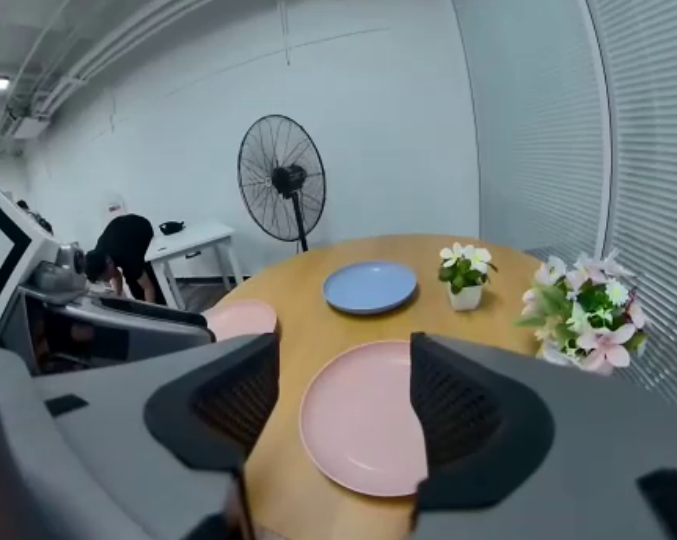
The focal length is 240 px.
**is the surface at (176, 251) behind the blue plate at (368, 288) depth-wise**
yep

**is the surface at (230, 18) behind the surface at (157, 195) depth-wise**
nope

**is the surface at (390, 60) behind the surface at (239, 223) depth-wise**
nope

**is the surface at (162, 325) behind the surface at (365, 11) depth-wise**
nope

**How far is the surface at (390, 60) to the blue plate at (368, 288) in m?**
1.73 m

